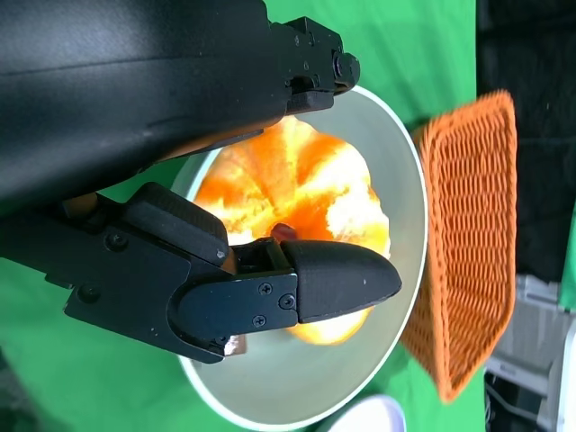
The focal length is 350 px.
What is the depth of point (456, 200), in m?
0.440
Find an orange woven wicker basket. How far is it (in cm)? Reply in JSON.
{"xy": [461, 315], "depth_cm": 45.6}
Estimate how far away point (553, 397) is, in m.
1.028
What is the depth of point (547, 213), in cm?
81.7
